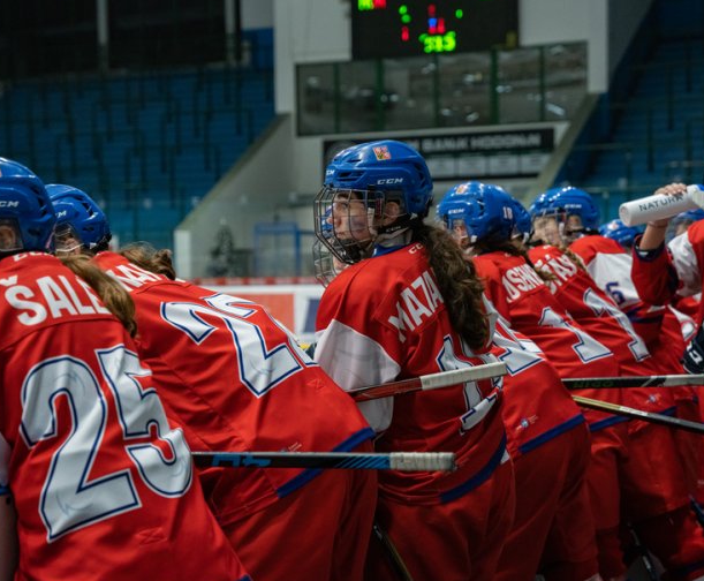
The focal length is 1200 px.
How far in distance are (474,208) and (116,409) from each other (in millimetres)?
2322

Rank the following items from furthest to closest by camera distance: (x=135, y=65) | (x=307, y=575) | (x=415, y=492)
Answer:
1. (x=135, y=65)
2. (x=415, y=492)
3. (x=307, y=575)

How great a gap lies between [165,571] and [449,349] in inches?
48.8

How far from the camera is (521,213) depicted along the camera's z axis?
4.76 m

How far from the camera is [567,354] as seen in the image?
4.19m

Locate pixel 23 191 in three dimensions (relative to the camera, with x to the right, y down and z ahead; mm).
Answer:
(-606, -182, 2208)

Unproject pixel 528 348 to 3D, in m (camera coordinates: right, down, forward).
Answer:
(0.56, 0.18, 3.77)

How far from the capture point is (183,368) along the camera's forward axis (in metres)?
2.42

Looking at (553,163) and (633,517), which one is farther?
(553,163)

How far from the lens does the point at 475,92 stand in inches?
740

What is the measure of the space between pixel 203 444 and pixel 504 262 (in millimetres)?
1826

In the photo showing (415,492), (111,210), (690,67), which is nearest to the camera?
(415,492)

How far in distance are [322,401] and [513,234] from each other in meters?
2.21

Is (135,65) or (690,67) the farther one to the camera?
(135,65)

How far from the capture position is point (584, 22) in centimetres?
1813

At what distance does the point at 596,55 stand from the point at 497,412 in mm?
15818

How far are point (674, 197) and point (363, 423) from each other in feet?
6.02

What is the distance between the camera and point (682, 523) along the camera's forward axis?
15.1 feet

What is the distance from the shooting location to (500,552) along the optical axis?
10.6ft

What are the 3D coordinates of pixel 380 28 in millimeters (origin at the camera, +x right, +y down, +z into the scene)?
(438, -3981, 18157)

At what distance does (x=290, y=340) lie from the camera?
8.50 feet

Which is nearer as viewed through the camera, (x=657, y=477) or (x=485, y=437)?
(x=485, y=437)

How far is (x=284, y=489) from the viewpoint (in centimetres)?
238
